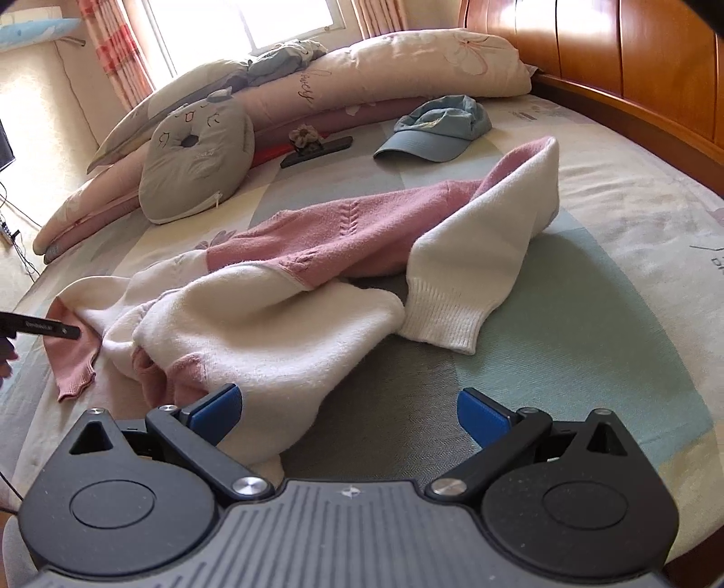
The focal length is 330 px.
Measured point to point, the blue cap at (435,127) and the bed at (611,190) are 30.8 cm apart.
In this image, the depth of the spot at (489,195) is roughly 23.5 cm.
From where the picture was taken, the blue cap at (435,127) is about 49.6 cm away.
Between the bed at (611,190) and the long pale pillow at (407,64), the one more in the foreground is the bed.
